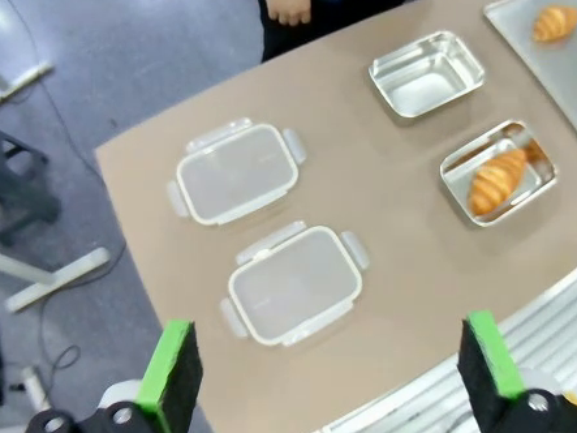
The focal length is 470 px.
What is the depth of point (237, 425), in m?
0.644
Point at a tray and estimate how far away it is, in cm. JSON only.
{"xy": [511, 134], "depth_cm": 78.0}
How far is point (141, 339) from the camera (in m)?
1.563
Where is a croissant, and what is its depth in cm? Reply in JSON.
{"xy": [500, 174], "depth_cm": 72.5}
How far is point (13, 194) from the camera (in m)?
1.434
